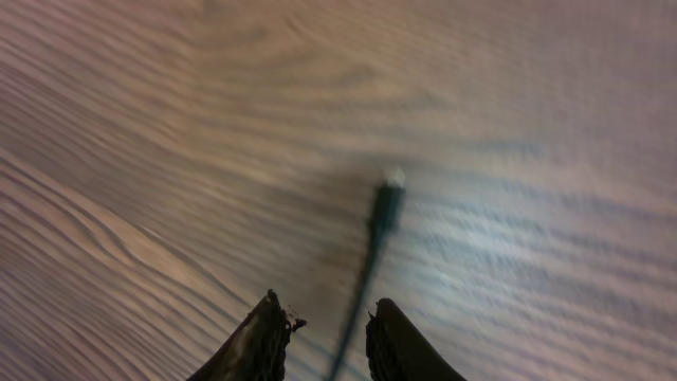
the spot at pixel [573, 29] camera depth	16 cm
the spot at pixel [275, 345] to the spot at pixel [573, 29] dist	19 cm
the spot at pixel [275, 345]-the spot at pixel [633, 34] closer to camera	the spot at pixel [275, 345]
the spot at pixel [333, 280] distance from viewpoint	15 cm
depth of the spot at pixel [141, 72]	18 cm
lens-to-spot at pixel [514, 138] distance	15 cm
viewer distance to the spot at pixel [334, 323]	15 cm
